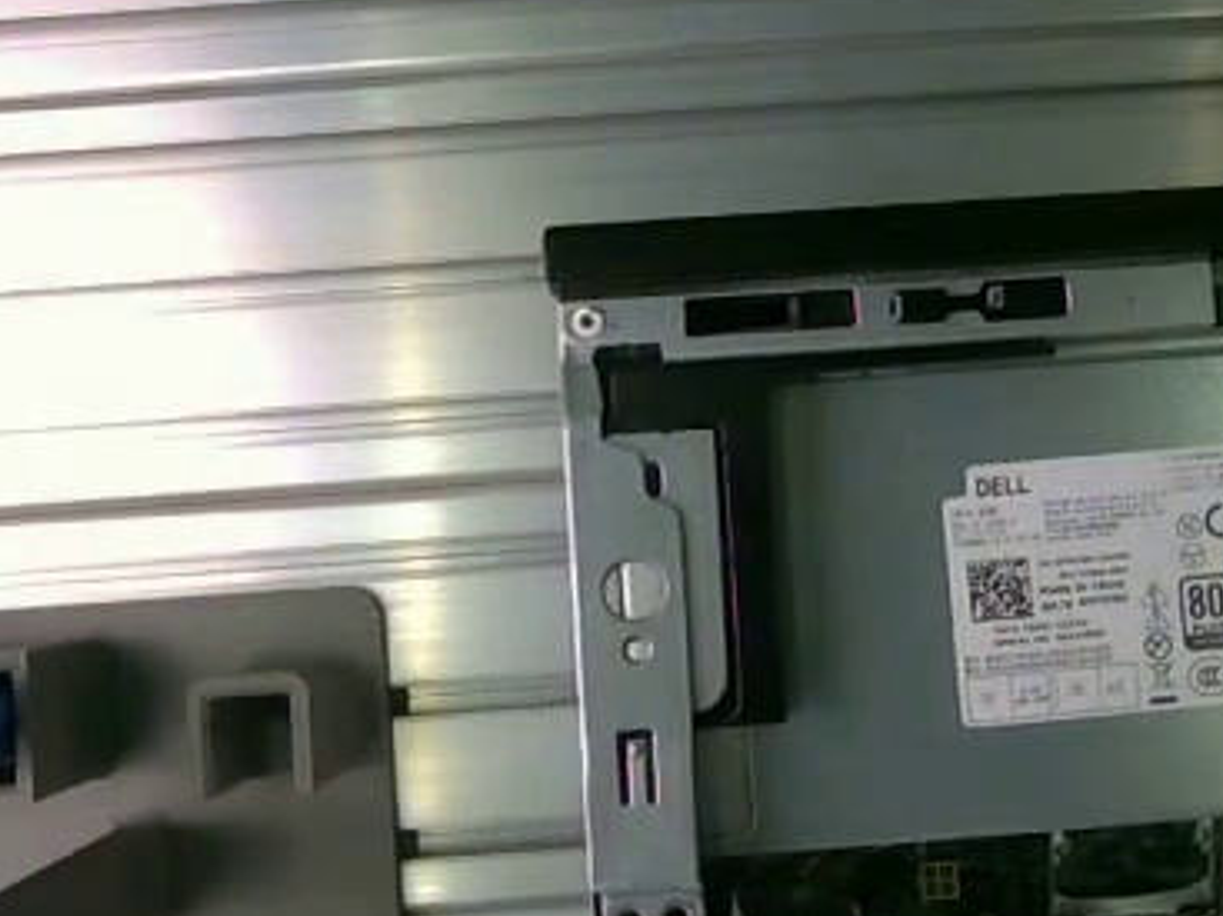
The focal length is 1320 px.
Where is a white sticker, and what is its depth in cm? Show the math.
Position in the image: (1204, 577)
Opposite edges: (1171, 452), (1194, 707)
Size in the image = sqrt((1194 - 1171)**2 + (707 - 452)**2) = 256 px
True size ~ 4.2 cm
Depth = focal length * true size / size in the image = 1320 * 4.2 / 256 = 21.7 cm
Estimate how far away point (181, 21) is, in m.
0.378
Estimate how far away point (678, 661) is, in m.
0.200
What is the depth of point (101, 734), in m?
0.356
